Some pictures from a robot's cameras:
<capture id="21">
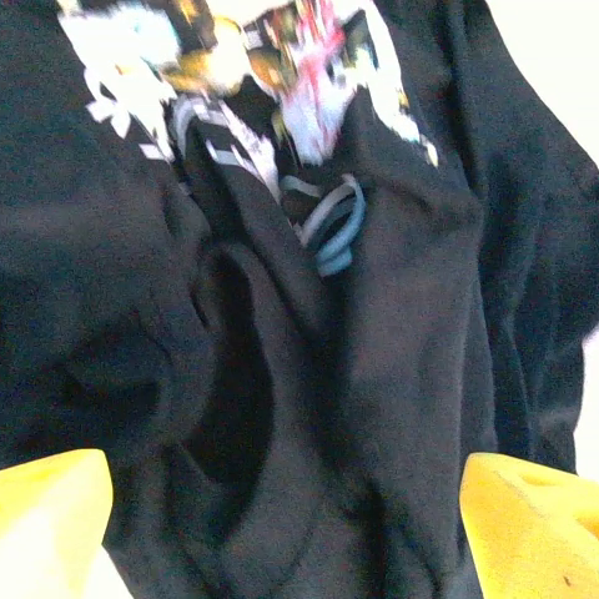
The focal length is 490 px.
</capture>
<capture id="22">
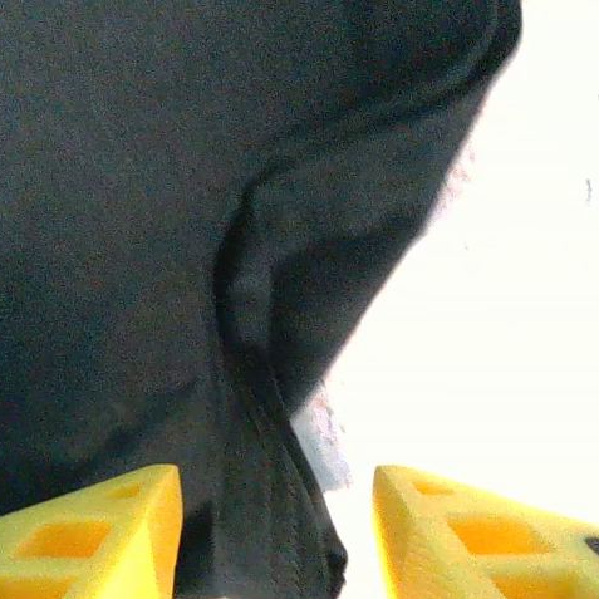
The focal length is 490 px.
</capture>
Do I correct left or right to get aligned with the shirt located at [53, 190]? left
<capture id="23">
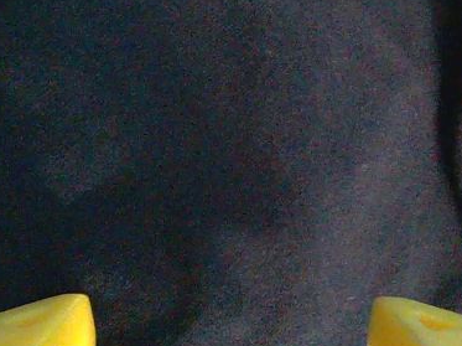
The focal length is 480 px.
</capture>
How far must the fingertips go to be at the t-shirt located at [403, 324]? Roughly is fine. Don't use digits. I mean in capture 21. one hundred ten millimetres
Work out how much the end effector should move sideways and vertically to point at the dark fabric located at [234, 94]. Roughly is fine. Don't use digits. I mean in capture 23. one millimetre right, thirty millimetres up
